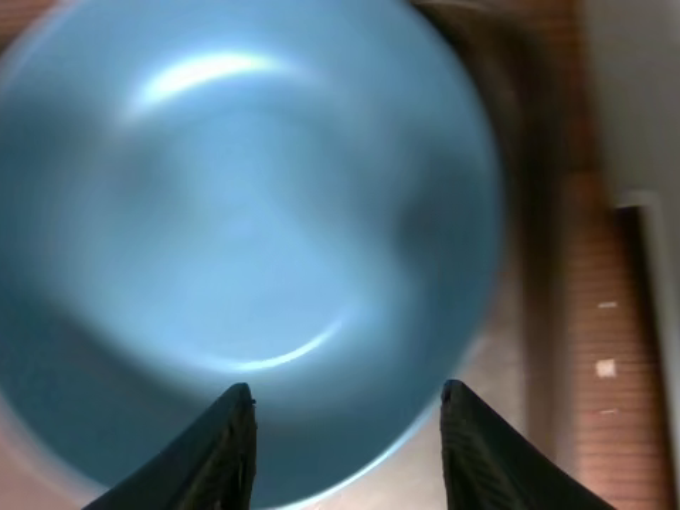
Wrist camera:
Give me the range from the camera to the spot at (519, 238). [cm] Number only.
18.6
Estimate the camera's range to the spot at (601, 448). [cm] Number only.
17.2
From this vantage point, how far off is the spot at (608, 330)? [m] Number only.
0.176
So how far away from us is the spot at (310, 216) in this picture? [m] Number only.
0.201
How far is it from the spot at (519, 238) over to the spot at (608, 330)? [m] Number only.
0.048
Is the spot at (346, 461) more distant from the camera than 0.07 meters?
Yep.
